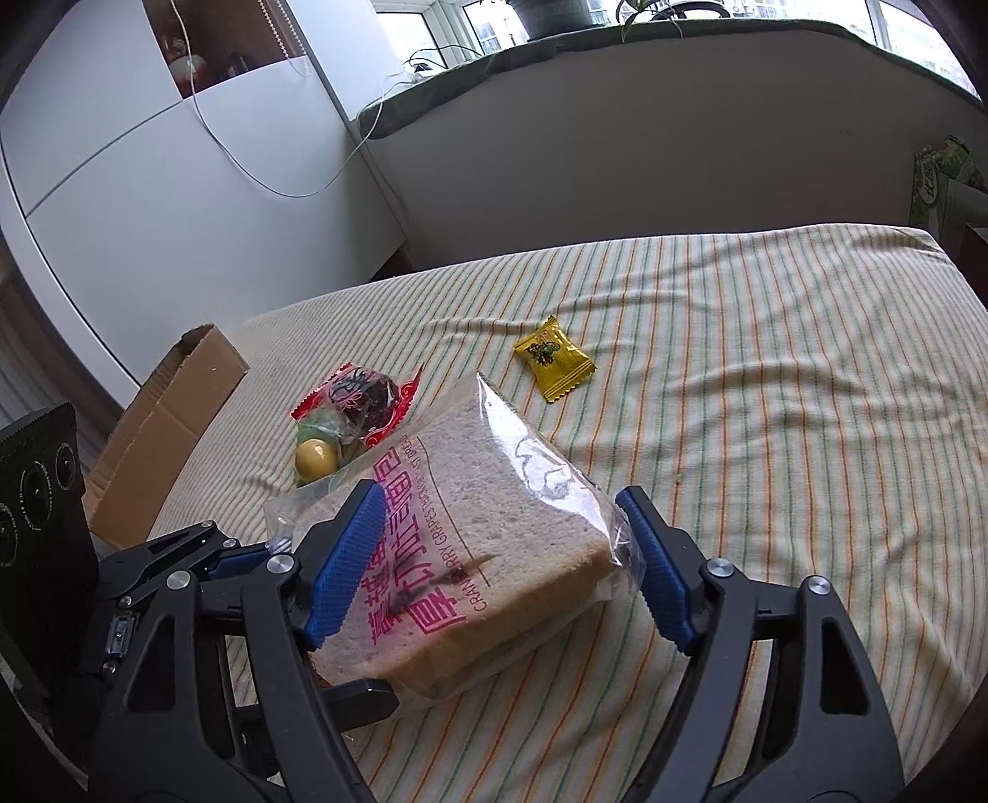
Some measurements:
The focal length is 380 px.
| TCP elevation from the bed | 0.7 inches |
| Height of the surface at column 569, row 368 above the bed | 0.0 inches |
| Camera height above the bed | 5.1 inches |
